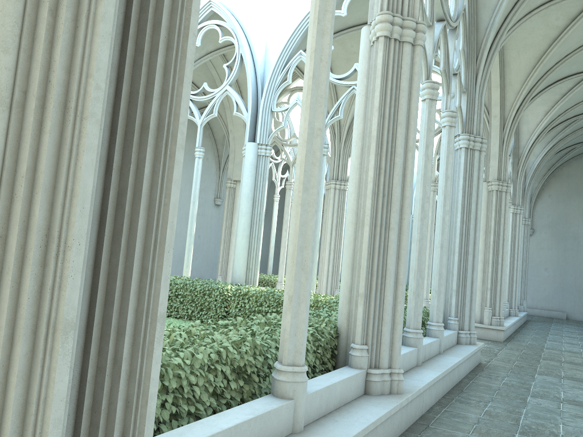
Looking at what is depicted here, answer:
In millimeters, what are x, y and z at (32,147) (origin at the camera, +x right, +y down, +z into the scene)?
(-802, -219, 1561)

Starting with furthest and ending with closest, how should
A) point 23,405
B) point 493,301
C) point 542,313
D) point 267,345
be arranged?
point 542,313 > point 493,301 > point 267,345 > point 23,405

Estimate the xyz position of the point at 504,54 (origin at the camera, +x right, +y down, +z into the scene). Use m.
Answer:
(5.30, -4.07, 12.54)

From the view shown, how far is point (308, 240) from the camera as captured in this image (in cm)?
361

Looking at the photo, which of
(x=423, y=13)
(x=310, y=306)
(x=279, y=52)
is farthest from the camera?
(x=279, y=52)

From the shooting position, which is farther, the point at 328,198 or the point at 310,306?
the point at 328,198

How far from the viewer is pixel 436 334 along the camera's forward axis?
749 cm

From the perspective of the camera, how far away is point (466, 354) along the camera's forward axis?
7634 mm

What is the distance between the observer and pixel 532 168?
2002 centimetres

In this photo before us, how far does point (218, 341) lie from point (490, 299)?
419 inches

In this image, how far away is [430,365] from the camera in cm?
651

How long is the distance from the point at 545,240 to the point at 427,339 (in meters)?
19.5

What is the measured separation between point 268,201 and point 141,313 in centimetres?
2555

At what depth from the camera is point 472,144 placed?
904 centimetres

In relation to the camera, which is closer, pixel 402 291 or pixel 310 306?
pixel 402 291

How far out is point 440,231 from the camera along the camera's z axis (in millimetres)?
7657

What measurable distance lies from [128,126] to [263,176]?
30.9 ft

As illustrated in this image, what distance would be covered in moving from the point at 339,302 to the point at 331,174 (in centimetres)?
1073

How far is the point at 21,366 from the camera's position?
4.96ft

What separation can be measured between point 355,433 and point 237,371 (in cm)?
94

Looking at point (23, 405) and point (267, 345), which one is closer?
point (23, 405)

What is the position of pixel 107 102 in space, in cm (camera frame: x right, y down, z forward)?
(-69, -44, 191)

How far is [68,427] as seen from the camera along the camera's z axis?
1.81m
